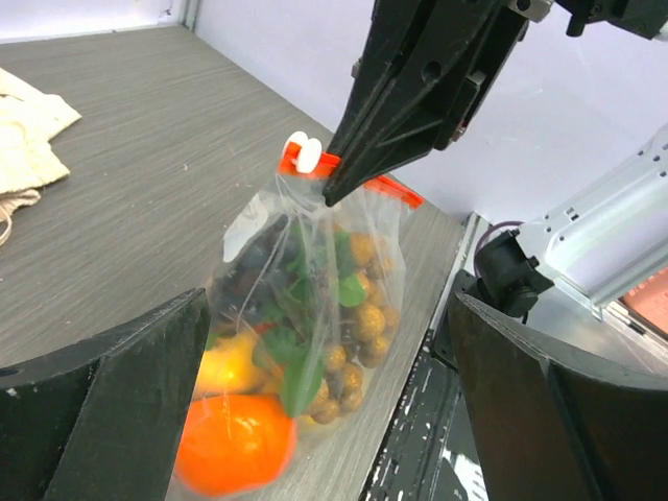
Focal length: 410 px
Along the direction of approach, how far does the orange fruit at (228,371) lie ahead of the tips? Report lengths in metres. Round it. Digits only.

0.02

The orange fruit at (228,371): left or right of the hand?

left

Which side of the fingers is the bag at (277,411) on, and how far over? Report lengths in metres. Round it. Digits only. Positive means left.

0.03

